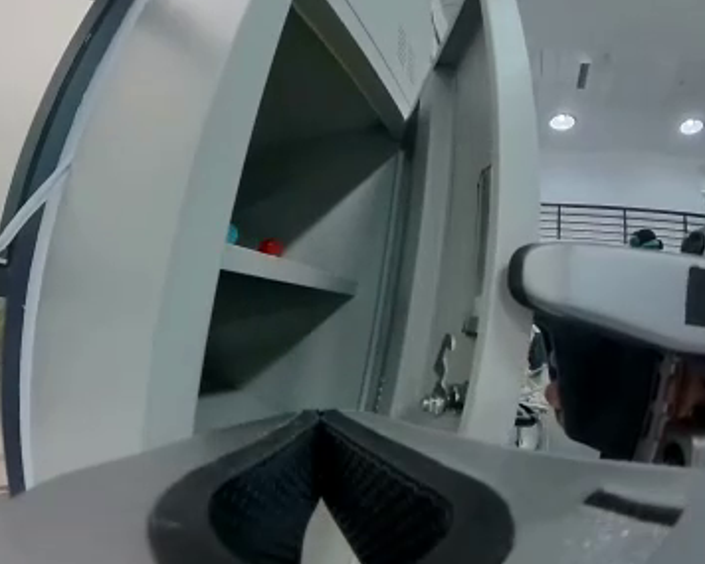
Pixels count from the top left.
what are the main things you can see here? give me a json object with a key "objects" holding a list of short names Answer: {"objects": ["cabinet", "open cabinet door", "shelf", "small red object", "small blue object", "gripper", "ceiling lights", "railing"]}
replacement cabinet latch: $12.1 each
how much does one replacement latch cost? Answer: one replacement latch costs $12.1.
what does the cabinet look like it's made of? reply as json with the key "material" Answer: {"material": "painted metal"}
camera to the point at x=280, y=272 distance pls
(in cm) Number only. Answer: 25.5
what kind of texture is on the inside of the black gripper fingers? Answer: the inner faces of the fingers have a fine, ridged or bumpy texture.
